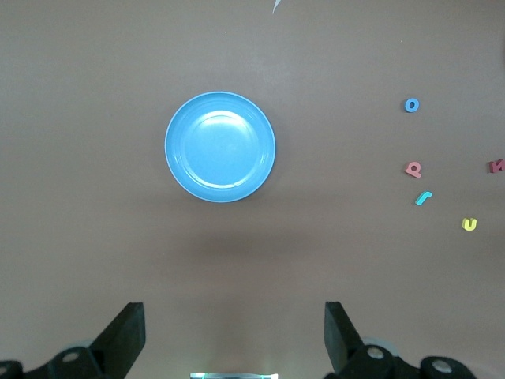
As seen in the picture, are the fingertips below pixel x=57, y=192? yes
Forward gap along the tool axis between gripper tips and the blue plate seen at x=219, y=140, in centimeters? 40.8 cm
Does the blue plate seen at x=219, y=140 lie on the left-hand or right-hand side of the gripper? left
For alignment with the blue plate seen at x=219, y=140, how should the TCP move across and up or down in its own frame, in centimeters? 5.5 cm left and 12.3 cm up
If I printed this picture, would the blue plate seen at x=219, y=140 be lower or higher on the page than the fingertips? higher
